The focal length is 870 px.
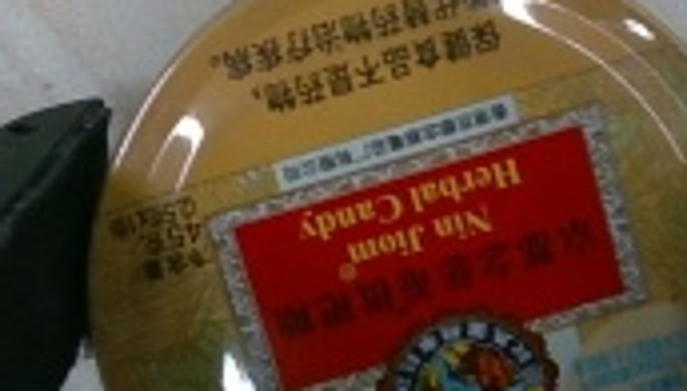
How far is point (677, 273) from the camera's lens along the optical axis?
79 mm

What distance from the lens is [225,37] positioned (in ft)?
0.24

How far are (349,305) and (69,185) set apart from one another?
2.7 centimetres

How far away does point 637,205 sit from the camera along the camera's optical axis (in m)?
0.08

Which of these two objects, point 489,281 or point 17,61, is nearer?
point 489,281

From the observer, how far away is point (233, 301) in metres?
0.08

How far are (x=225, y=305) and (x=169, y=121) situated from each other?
0.66 inches

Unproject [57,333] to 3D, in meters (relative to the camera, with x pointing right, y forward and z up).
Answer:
(-0.025, 0.078, -0.012)

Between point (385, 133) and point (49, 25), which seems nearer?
point (385, 133)

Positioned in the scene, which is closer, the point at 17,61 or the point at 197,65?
the point at 197,65

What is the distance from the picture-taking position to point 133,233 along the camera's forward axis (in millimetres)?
77

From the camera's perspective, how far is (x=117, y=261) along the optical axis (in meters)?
0.08

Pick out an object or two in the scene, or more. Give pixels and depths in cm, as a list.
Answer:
- round gold candy tin (429, 261): 7.8 cm

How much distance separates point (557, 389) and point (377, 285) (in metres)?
0.02

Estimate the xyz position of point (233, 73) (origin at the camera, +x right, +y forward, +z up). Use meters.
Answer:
(-0.009, 0.074, 0.011)

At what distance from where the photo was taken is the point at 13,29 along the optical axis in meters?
0.10

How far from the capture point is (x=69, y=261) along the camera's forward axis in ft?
0.26
